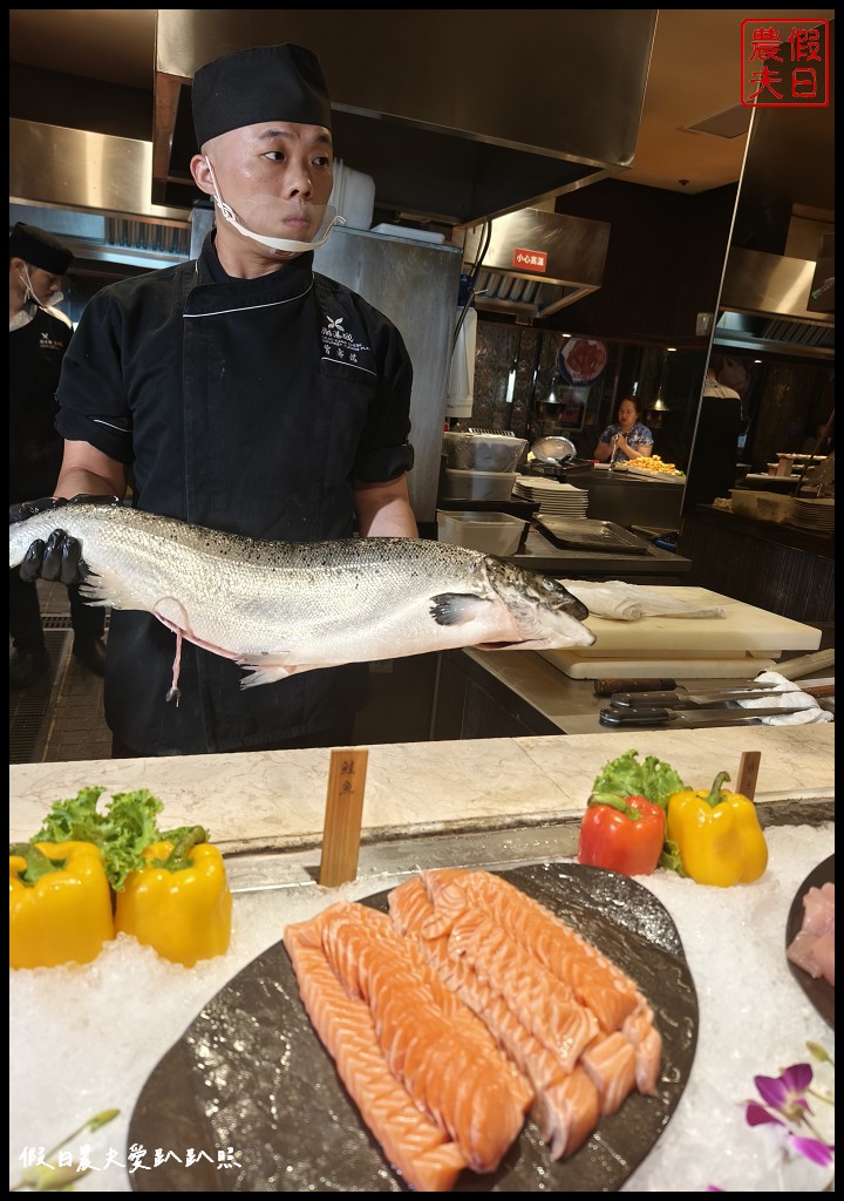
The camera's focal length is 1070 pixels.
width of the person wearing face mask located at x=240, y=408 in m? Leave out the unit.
0.47
